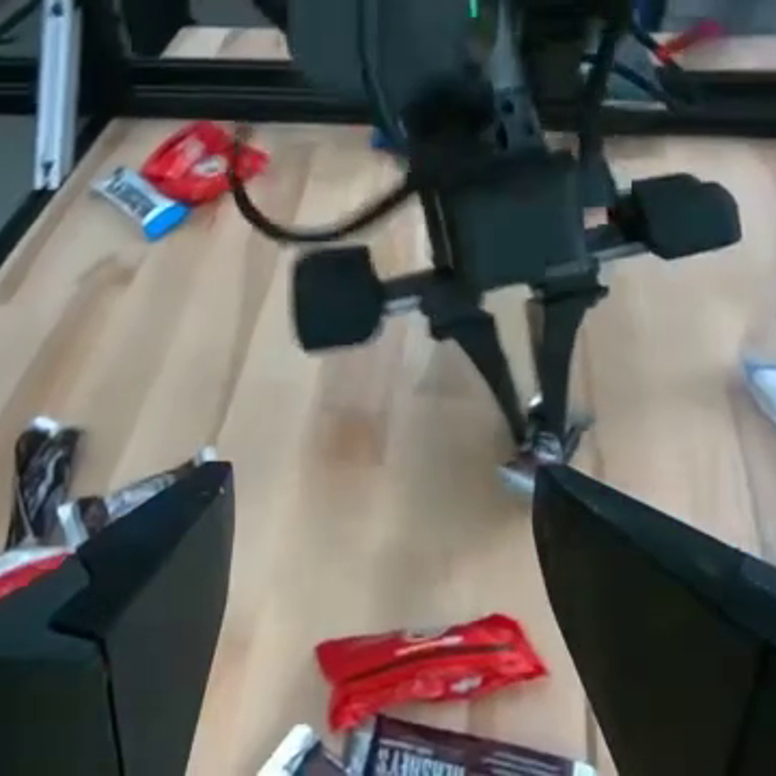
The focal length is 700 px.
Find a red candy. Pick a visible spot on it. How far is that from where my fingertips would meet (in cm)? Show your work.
Where the fingertips would meet: pixel (403, 503), depth ≈ 10.9 cm
Red candy: pixel (451, 664), depth ≈ 25.8 cm
Ahead = object depth − fingertip depth = 25.8 − 10.9 = 14.9 cm
Right of the fingertips ≈ 3.2 cm
Down from the fingertips ≈ 8.5 cm
Straight-line distance = √(ahead² + right² + down²) = √(14.9² + 3.2² + 8.5²) = 17.4 cm
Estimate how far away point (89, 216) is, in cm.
49.8
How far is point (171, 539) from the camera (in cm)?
7.7
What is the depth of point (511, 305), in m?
0.41
